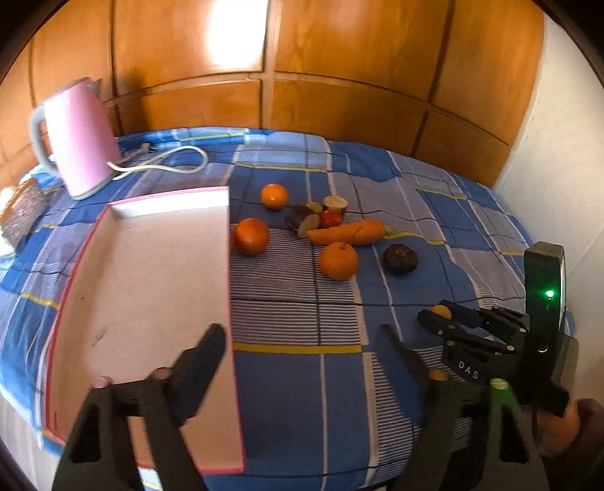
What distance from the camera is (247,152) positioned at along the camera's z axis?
39.5 centimetres

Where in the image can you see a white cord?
(205, 158)

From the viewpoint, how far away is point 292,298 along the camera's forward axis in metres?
0.22

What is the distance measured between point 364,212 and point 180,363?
31.5 cm

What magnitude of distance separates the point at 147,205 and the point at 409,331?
352mm

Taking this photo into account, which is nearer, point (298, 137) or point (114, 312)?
point (114, 312)

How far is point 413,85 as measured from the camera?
0.37 m

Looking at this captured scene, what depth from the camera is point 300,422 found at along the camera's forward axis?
5.72 inches

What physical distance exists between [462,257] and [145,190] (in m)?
0.52

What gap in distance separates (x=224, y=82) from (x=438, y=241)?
20.26 inches

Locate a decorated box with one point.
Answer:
[23,212]

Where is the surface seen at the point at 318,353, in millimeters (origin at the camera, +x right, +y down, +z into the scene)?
(15, 76, 185)

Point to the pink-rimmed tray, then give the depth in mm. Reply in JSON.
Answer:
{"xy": [151, 283], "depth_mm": 204}

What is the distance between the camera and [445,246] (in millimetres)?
301

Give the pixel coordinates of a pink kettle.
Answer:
(81,144)

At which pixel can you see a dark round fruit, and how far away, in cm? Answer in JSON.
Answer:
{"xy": [400, 259], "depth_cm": 24.7}

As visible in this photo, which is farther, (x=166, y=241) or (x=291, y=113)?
(x=291, y=113)

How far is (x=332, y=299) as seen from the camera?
22.3cm

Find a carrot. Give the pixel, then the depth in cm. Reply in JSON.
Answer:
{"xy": [347, 232], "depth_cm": 26.7}

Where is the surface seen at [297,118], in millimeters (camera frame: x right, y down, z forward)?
(-6, -325, 448)

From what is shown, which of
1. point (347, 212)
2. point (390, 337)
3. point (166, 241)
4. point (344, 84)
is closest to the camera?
point (390, 337)

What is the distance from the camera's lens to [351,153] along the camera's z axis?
0.43 metres

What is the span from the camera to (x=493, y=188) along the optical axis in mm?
568
